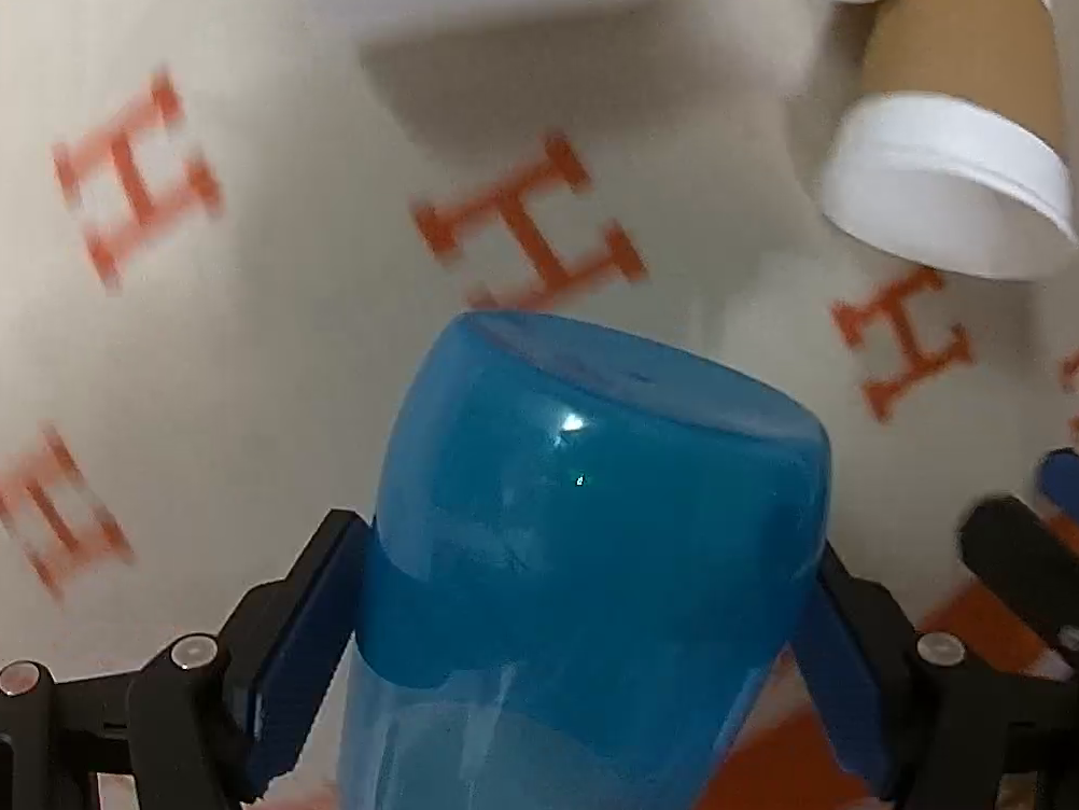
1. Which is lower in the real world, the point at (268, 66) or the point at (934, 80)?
point at (268, 66)
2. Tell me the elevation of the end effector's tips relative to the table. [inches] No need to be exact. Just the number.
2
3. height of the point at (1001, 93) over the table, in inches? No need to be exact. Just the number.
2
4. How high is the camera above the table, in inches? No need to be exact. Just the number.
7
